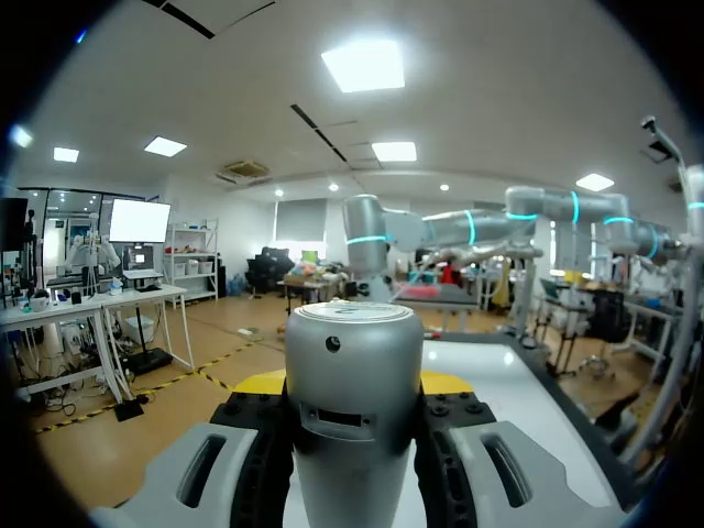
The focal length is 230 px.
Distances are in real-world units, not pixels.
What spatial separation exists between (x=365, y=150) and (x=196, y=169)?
126.18 inches

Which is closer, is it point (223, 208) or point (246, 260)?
point (223, 208)

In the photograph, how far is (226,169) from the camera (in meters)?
3.55

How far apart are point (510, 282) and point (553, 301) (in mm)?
2258

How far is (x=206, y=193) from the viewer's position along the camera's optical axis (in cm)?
413.2

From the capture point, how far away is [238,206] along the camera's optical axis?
198.06 inches

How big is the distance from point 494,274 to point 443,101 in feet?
12.43

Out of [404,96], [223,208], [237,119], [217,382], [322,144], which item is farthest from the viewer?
[223,208]

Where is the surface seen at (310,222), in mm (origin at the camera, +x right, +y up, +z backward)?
(-1130, 1197, -5487)

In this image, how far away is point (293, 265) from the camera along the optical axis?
5.56 metres

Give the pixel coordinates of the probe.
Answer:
[354, 364]

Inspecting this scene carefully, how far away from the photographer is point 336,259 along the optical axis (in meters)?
5.41

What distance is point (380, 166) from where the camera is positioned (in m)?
3.81

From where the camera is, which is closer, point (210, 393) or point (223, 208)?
point (210, 393)

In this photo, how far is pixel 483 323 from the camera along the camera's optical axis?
3.27 m

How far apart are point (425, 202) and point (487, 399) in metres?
5.11

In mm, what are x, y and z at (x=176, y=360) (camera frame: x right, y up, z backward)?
(-1760, -858, -1643)

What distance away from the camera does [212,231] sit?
4.25 metres
